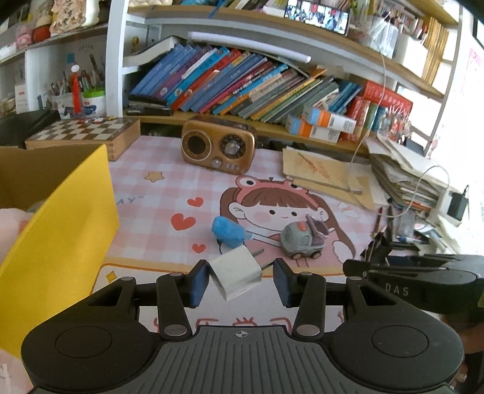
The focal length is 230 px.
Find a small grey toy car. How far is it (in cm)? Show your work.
Position in the image: (301, 238)
Edges: (294, 259), (311, 216)
Size in pixels = sqrt((311 - 294)^2 + (259 - 216)^2) = 46 px
True size: about 5.8 cm
Distance = focal length * true size / size in pixels = 230 * 5.8 / 46 = 29.0 cm
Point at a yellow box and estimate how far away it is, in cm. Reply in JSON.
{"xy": [53, 174], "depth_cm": 20.9}
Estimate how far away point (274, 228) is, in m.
0.323
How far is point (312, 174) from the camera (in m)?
0.458
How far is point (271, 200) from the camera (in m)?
0.375
